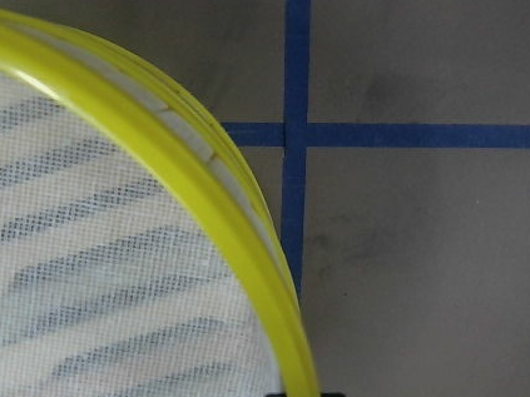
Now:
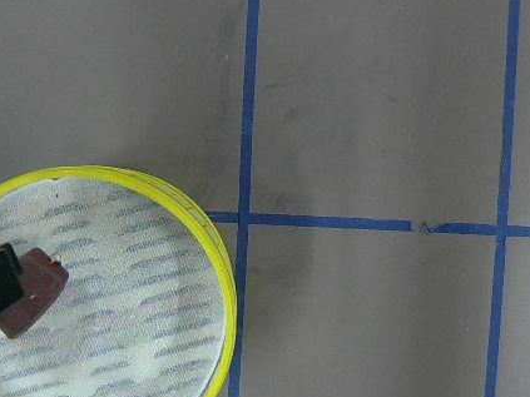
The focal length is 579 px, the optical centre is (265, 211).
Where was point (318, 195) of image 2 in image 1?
[457, 79]
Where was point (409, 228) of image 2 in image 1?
out of view
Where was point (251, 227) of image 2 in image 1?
[310, 153]
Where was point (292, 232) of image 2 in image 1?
[399, 160]
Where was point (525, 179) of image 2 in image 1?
out of view
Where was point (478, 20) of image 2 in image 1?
out of view
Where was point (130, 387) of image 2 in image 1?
out of view
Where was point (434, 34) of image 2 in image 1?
out of view
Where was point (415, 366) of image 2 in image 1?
out of view
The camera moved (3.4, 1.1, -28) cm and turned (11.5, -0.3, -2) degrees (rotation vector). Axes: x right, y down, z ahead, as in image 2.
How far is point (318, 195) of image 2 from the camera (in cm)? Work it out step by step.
Match in image 1: (457, 79)
Lens distortion: small
Without the rotation = (457, 79) rotated by (-11.5, 0.3, 2) degrees = (458, 204)
Disparity in x = 458 - 318 = 140 px
Pixels from centre = 458 - 265 = 193 px
Depth = (focal length * move right - pixels from centre * move ahead) / disparity = (579 * 3.4 - 193 * (-28)) / 140 = (1968.6 - (-5404)) / 140 = 7372.6 / 140 = 52.7 cm
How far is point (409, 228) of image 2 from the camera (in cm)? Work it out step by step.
Match in image 1: out of view, so can't triangulate
Depth ~ 53.1 cm
